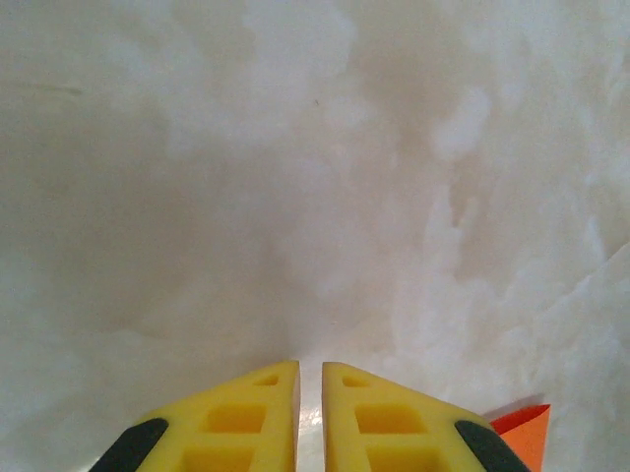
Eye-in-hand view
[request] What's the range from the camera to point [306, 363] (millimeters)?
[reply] It's 104 mm away.
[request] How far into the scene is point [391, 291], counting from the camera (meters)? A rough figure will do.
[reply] About 0.11 m from the camera.
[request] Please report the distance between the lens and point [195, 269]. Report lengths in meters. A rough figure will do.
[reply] Close to 0.09 m.
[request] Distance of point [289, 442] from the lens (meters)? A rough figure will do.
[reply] About 0.07 m.
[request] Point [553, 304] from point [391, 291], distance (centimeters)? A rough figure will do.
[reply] The distance is about 8 cm.
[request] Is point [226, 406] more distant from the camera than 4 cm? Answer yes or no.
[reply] Yes.
